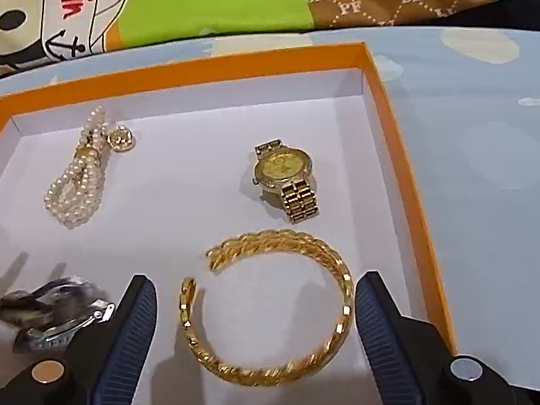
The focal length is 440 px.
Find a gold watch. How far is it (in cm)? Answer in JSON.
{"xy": [282, 171], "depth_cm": 17.3}
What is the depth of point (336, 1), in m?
0.32
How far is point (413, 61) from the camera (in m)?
0.23
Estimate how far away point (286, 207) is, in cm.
16.8
